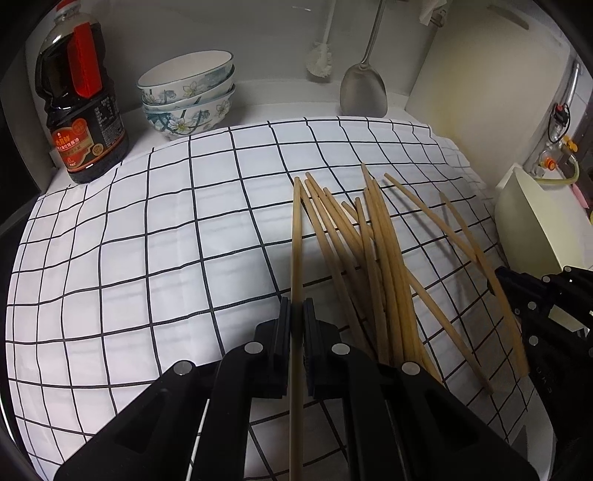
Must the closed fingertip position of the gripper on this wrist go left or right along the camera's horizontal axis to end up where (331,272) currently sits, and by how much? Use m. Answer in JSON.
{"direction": "right", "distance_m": 0.027}

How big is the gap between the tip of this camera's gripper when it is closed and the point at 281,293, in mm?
27

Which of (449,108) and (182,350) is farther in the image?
(449,108)

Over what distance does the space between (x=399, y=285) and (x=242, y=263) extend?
0.120 meters

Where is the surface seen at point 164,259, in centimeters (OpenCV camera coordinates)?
(-10.2, 1.0, 15.5)

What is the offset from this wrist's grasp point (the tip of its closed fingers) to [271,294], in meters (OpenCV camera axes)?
(-0.017, -0.002, 0.024)

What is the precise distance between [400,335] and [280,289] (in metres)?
0.092

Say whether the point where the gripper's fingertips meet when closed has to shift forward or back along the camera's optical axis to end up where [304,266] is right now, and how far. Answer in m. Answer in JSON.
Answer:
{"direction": "forward", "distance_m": 0.040}

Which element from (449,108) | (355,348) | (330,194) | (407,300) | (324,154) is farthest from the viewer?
(449,108)

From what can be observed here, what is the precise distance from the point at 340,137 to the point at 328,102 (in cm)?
15.8

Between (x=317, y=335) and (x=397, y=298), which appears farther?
(x=397, y=298)

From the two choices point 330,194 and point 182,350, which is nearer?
point 182,350

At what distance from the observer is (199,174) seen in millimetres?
201

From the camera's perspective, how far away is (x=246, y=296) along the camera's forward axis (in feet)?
0.494

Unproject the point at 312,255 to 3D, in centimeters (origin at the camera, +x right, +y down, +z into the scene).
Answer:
(1.2, 0.6, 17.7)

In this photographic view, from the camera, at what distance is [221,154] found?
21.3 centimetres

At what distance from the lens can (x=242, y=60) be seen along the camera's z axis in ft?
0.817

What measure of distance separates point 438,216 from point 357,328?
0.561 ft

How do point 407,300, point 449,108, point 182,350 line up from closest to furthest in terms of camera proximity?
1. point 182,350
2. point 407,300
3. point 449,108

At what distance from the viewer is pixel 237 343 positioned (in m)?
0.133

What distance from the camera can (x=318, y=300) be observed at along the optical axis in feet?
0.516

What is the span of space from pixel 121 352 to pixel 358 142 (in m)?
0.332

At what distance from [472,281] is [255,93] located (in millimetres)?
397

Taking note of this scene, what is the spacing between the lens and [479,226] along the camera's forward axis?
23.3 cm

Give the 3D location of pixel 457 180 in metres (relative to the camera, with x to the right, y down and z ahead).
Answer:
(0.252, -0.106, 0.278)

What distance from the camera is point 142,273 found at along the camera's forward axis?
146mm

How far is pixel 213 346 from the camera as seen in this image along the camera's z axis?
5.06 inches
